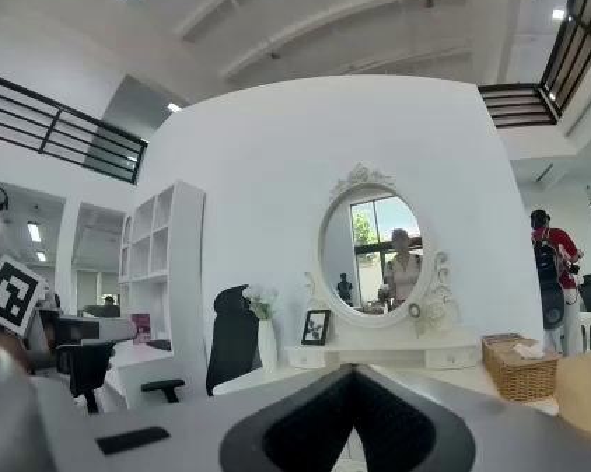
please estimate depth for the dressing table at pixel x=381, y=360
[1] 1.1 metres
[2] 0.4 metres
[3] 1.9 metres
[4] 0.6 metres
Answer: 4
I'm wondering how far the dressing table at pixel x=381, y=360 is from the point at x=219, y=146.
[1] 1.1 metres
[2] 1.9 metres
[3] 6.5 metres
[4] 3.5 metres
Answer: 2
How far is the point at x=314, y=73 from me, looking through this camera?
[1] 1.7 metres
[2] 3.3 metres
Answer: 2
Range to the point at x=206, y=101?
[1] 1.1 metres
[2] 2.3 metres
Answer: 2
How far is the point at x=220, y=139 from me, looking through this camera?
[1] 2.7 metres
[2] 4.0 metres
[3] 1.8 metres
[4] 1.2 metres
Answer: 3
So how far away from us is the point at x=503, y=245 in this picture?
[1] 1.1 metres
[2] 0.6 metres
[3] 2.0 metres
Answer: 2
distance camera the point at x=219, y=146
[1] 2.9 metres
[2] 1.8 metres
[3] 1.1 metres
Answer: 2
Find the distance between the point at x=265, y=264 and the camera.
[1] 0.6 metres
[2] 1.2 metres
[3] 0.3 metres
Answer: 2
